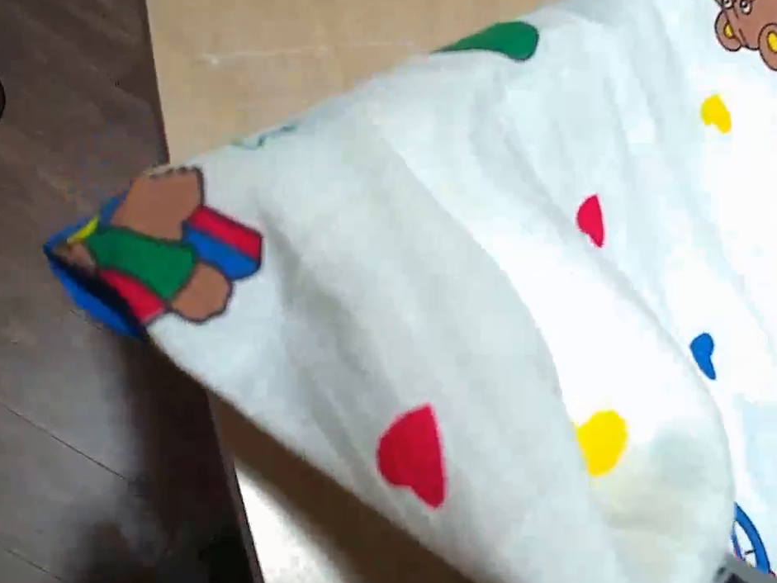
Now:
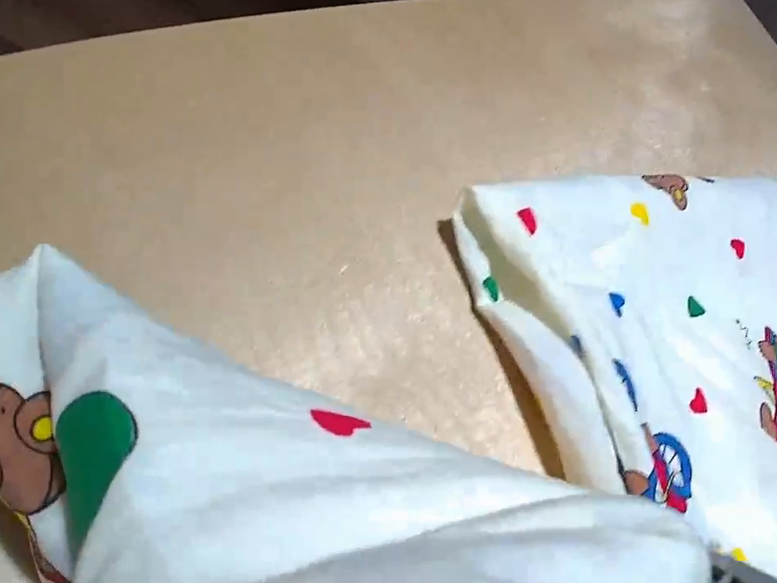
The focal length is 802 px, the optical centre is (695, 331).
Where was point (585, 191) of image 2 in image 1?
out of view
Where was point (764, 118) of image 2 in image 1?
out of view
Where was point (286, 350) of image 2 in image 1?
out of view
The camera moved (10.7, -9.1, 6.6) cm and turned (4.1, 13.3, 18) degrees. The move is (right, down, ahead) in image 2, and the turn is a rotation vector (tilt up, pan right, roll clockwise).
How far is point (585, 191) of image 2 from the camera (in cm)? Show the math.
In image 1: out of view, so can't triangulate
Depth by eye: about 28.9 cm
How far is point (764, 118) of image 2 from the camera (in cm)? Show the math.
In image 1: out of view, so can't triangulate
Depth by eye: about 44.6 cm
